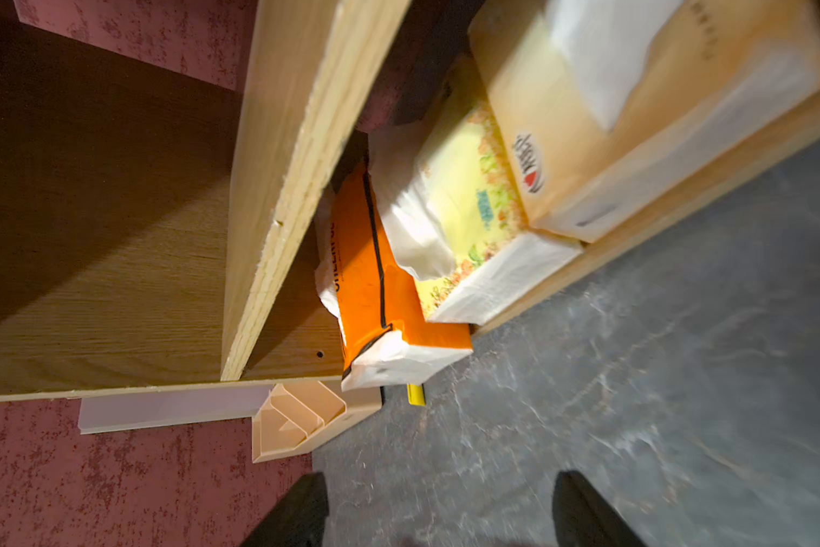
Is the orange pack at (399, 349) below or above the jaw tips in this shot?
above

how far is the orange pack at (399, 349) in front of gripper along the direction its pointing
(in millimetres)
129

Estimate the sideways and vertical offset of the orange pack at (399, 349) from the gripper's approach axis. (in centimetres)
left: 2.4 and down: 4.9

